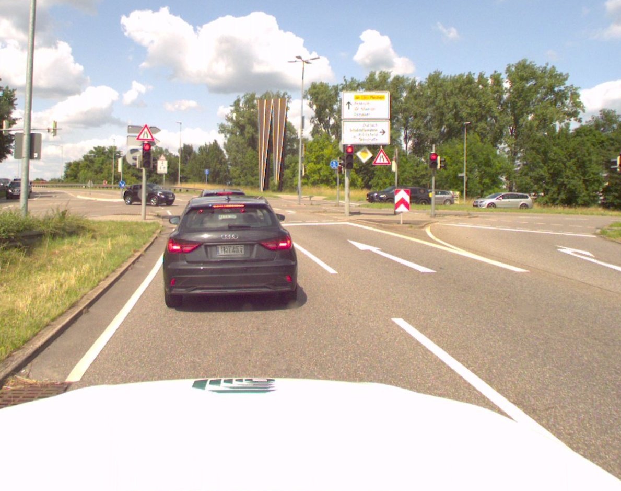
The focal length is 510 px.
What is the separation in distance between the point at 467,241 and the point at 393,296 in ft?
25.1

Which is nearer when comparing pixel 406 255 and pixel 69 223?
pixel 406 255

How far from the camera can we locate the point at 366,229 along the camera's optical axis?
17.3 m

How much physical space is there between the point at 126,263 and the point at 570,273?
794 cm

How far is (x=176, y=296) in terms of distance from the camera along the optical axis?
6.08m

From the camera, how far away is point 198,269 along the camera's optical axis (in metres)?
6.07

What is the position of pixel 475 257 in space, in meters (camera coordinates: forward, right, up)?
(11.49, 3.31, -0.18)

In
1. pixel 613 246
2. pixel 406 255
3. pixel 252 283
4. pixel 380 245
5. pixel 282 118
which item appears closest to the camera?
pixel 252 283

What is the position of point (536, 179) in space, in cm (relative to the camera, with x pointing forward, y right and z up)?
(8349, 3331, 1040)

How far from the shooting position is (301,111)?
35.1 metres

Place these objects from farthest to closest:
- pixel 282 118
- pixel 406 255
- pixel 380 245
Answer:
pixel 282 118 → pixel 380 245 → pixel 406 255

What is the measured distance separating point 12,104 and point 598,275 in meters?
56.6

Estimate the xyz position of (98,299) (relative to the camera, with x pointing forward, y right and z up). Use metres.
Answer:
(6.75, -2.96, -0.74)

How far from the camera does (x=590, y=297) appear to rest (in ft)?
25.4

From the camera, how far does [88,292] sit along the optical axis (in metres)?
6.87

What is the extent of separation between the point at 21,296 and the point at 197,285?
2.20 metres

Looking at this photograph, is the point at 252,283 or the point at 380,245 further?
the point at 380,245

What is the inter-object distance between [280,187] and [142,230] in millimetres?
48775

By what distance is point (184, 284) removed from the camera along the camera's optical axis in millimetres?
6118

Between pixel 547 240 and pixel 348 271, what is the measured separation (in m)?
9.30

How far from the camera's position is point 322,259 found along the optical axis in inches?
415

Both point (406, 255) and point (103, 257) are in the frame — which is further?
point (406, 255)

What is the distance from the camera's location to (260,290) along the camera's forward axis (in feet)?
20.6
